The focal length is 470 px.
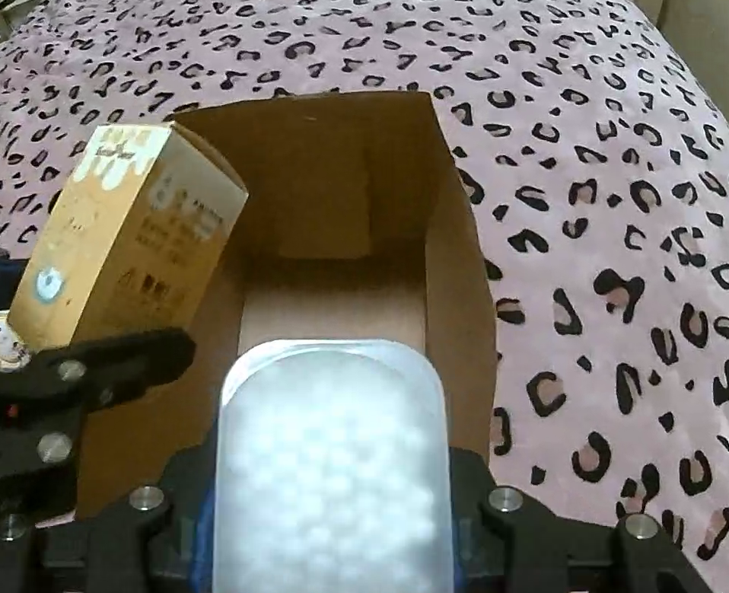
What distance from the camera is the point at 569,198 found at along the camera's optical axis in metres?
0.362

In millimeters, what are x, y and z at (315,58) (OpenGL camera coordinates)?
(-52, 271, -482)

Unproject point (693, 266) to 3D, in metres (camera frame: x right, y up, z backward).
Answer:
(0.278, 0.023, -0.322)

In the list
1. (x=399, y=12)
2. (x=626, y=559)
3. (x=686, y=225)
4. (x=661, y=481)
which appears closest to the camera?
(x=626, y=559)

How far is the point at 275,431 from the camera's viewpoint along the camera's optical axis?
3.59 inches

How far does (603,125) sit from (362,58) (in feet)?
0.884

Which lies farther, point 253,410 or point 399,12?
point 399,12

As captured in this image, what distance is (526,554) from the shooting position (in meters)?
0.070

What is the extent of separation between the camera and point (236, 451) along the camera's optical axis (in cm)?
8.9

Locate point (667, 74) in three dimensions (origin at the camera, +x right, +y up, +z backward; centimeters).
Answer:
(38.8, 27.0, -44.8)

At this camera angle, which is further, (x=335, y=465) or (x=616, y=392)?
(x=616, y=392)

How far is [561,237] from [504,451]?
17.1 cm

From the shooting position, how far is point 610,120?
0.406 m

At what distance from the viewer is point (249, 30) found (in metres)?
0.532

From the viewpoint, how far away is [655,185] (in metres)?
0.363

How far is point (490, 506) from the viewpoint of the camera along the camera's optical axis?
85 mm

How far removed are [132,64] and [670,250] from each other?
666 millimetres

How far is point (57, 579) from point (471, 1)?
68.2 cm

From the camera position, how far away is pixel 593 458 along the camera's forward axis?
0.885ft

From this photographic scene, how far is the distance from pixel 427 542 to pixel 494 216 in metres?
0.311

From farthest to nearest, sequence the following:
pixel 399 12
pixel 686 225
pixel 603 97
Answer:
pixel 399 12, pixel 603 97, pixel 686 225

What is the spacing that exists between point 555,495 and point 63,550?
0.908 feet

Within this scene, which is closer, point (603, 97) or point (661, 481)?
point (661, 481)
